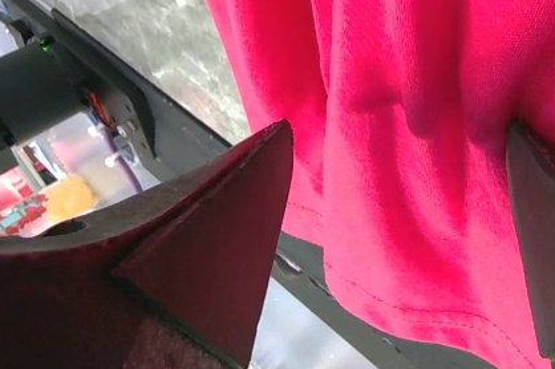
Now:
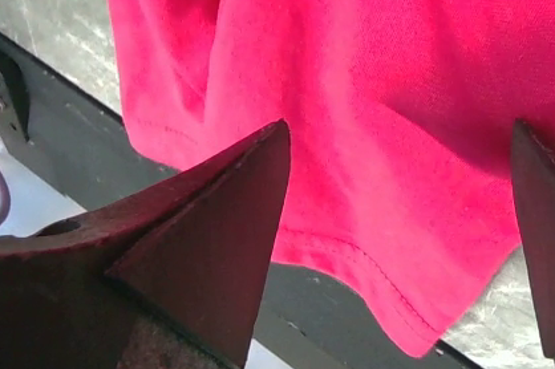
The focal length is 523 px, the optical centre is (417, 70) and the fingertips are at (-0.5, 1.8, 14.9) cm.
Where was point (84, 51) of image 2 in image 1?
[192, 83]
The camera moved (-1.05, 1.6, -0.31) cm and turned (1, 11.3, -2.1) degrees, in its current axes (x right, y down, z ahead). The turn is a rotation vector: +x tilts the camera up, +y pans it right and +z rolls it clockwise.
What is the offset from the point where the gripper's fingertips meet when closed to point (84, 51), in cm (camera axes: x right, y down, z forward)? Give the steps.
In image 1: (192, 83)
Lens distortion: small
Corrected for the turn = (192, 83) rotated by (-1, -11.3, 2.1) degrees = (56, 83)
Shift in y = 83 - 51 = 32 px
Pixels from centre = 83 - 70 = 13 px
Depth = (focal length * move down - pixels from centre * move ahead) / shift = (523 * 1.6 - 13 * (-0.31)) / 32 = (836.8 - (-4.03)) / 32 = 840.83 / 32 = 26.3 cm
Right of the camera ~ -16.9 cm
Down from the camera ~ -1.0 cm
Offset = (right, down, depth) - fingertips = (-16.9, -1.0, 26.3) - (-0.5, 1.8, 14.9) = (-16.4, -2.8, 11.4) cm
Would closing now pinch that exact spot? no
